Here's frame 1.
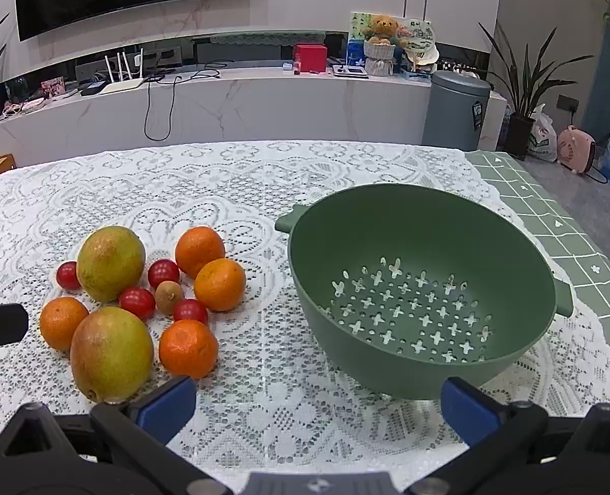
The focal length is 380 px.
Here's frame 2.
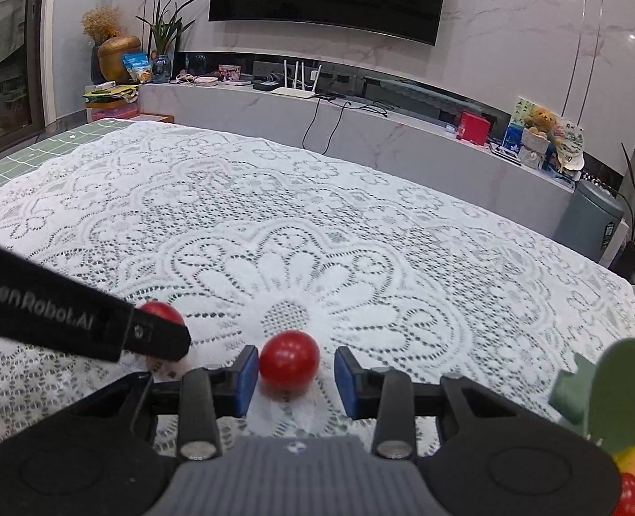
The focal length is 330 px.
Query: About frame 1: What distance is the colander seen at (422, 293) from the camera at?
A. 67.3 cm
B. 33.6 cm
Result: B
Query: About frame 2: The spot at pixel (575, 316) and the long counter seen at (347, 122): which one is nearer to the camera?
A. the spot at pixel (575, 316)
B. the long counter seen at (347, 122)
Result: A
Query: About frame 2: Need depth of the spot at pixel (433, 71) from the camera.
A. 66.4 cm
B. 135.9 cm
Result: B
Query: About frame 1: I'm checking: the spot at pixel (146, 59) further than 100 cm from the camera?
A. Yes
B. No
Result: A
